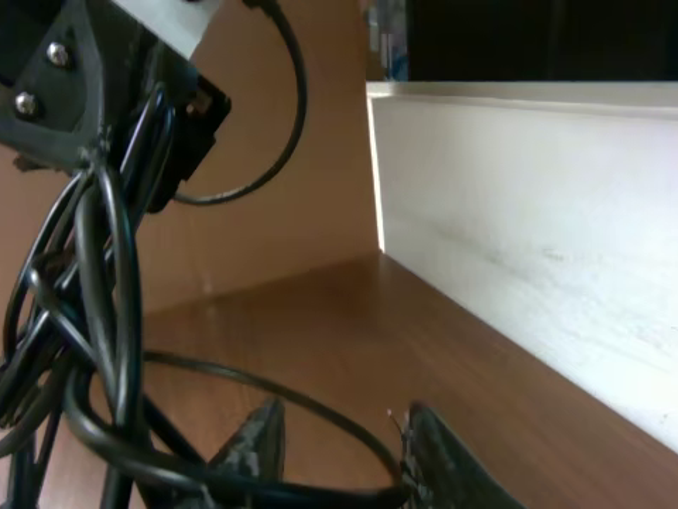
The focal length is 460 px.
[INFO] farther one between the surface at (466, 280) and the surface at (386, 156): the surface at (386, 156)
[INFO] the surface at (567, 351) to the surface at (466, 280) dist: 8.9 inches
[INFO] the surface at (567, 351) observed depth: 24.9 inches
[INFO] closer to viewer the surface at (615, 50) vs the surface at (568, 345): the surface at (568, 345)
